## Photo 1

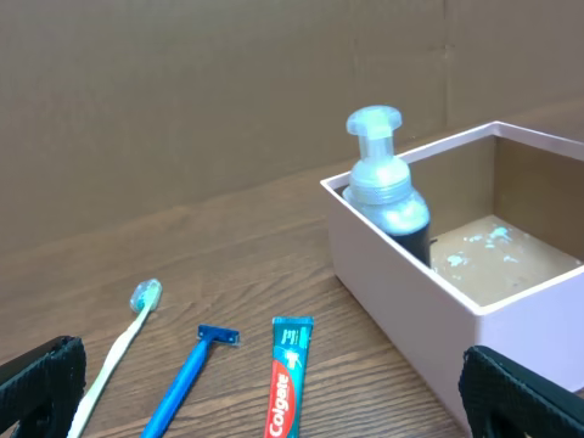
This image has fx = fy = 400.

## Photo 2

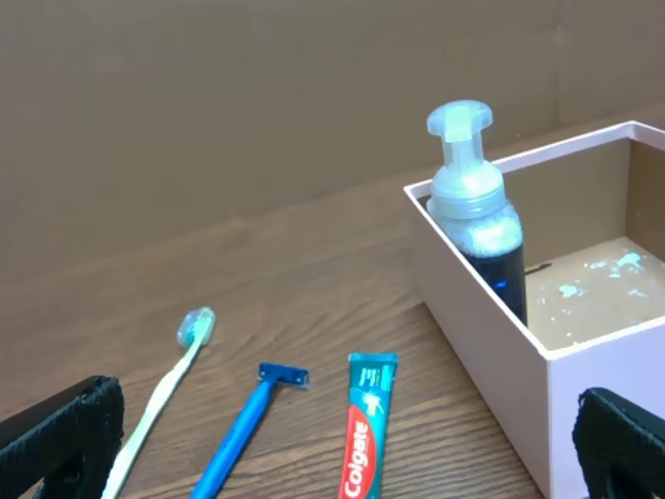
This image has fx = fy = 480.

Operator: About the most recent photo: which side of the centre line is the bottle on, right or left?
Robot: right
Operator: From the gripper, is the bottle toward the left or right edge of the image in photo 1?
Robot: right
